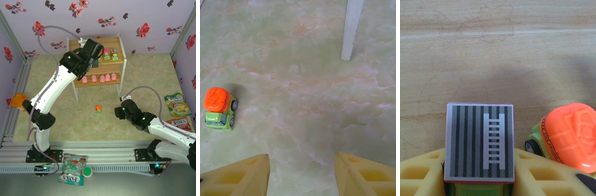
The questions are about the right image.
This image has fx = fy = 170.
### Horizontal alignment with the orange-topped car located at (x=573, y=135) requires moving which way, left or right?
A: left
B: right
B

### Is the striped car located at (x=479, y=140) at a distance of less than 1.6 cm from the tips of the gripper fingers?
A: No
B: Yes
A

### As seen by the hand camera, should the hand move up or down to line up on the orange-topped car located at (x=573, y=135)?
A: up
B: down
A

